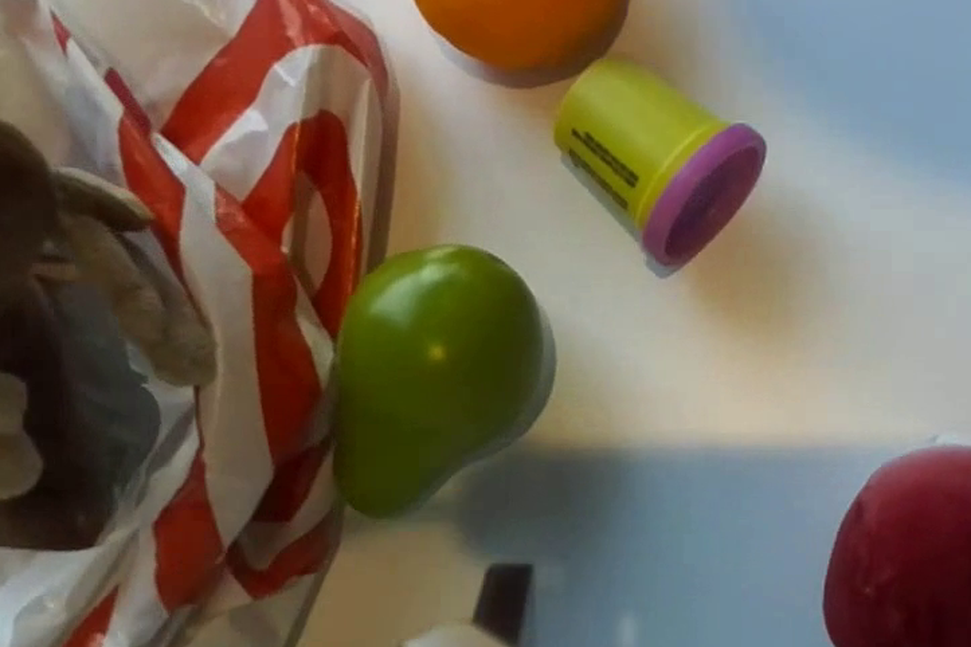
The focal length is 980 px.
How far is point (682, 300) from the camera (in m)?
0.341
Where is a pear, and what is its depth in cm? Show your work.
Location: (438, 377)
Edge pixels: (444, 246), (444, 485)
Span in the image = 485 - 246 = 239 px
True span ≈ 8.0 cm
Distance = focal length × true span / span in the image = 980 × 8.0 / 239 = 32.8 cm
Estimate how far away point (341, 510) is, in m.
0.356
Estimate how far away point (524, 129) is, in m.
0.348
